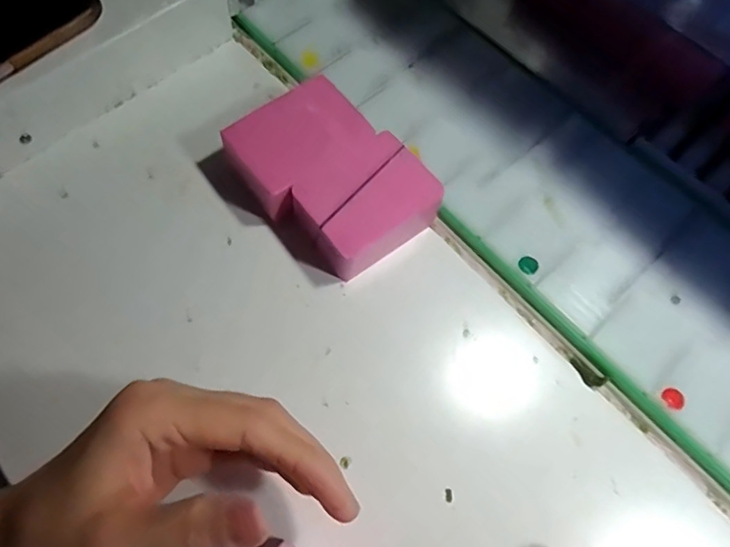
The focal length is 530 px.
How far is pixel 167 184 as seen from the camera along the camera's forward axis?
31.5cm

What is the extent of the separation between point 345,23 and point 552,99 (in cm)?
14.6

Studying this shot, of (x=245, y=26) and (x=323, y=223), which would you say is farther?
(x=245, y=26)

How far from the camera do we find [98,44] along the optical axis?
29.8 centimetres

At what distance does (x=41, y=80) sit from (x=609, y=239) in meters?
0.33

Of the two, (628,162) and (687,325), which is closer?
(687,325)

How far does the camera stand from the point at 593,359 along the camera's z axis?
28.9cm

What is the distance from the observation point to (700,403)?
0.917 ft

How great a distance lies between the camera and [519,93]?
1.158 ft

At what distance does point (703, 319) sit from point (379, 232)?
17.8cm

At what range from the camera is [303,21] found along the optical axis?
0.36 metres

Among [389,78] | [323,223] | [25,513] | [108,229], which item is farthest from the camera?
[389,78]

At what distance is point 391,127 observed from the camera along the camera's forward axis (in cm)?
33.2

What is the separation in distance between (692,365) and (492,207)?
0.427 feet

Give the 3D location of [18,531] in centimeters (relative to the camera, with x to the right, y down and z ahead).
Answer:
(-11.6, 8.7, 17.0)

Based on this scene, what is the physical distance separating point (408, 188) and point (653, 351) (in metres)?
0.15

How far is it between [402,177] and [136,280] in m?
0.17

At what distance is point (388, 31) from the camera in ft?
1.19

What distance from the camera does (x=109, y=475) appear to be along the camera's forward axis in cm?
17.2

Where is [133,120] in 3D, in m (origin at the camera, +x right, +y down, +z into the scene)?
(-0.151, -0.100, 0.336)

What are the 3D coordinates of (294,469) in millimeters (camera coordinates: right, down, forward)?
(-25, 68, 184)

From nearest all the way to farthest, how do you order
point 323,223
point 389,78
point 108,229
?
point 323,223 < point 108,229 < point 389,78

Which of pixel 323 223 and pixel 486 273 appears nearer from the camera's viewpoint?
pixel 323 223
